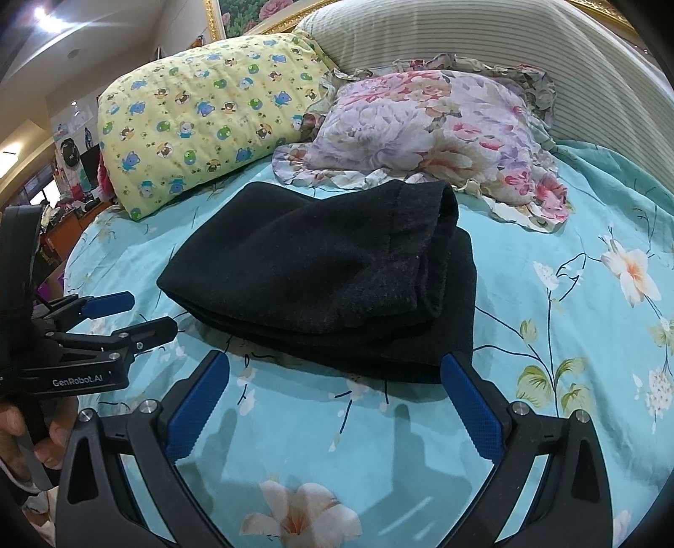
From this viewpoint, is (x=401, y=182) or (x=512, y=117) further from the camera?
(x=512, y=117)

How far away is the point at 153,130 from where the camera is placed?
0.316 m

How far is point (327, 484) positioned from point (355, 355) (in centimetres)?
8.3

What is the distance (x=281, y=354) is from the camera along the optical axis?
18.9cm

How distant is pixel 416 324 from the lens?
0.137 meters

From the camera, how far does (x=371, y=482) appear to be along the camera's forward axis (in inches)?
4.43

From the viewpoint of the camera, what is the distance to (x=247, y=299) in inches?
6.45

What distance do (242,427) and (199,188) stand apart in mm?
456

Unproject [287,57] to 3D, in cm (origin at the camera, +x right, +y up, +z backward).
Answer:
(-10.5, 48.2, -40.7)

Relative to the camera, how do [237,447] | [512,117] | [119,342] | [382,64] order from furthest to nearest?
[382,64], [512,117], [237,447], [119,342]

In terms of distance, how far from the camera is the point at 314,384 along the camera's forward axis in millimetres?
168

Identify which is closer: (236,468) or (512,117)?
(236,468)

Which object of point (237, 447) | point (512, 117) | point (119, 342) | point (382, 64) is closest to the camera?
point (119, 342)

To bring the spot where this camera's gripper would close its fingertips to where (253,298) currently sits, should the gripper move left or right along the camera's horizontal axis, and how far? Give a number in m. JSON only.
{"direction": "left", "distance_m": 0.054}

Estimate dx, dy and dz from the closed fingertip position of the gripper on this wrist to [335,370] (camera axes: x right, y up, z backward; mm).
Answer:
(-1, -27, -45)

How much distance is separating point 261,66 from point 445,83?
36.1 cm

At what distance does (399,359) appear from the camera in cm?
13.6

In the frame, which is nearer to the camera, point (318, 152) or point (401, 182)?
point (401, 182)

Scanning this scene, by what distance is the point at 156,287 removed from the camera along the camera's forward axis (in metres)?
0.267

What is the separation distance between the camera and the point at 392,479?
112mm

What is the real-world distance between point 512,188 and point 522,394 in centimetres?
25.0

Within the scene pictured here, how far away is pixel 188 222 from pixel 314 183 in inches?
8.53

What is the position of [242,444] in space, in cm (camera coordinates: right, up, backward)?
(-6.1, -10.8, -13.7)

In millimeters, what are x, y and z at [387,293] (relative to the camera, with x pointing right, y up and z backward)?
(25, -7, -124)

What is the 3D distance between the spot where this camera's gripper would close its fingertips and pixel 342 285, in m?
0.039

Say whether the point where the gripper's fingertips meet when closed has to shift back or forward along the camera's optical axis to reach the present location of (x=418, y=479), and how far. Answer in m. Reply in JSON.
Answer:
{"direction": "back", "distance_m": 0.020}

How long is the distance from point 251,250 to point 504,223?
0.262m
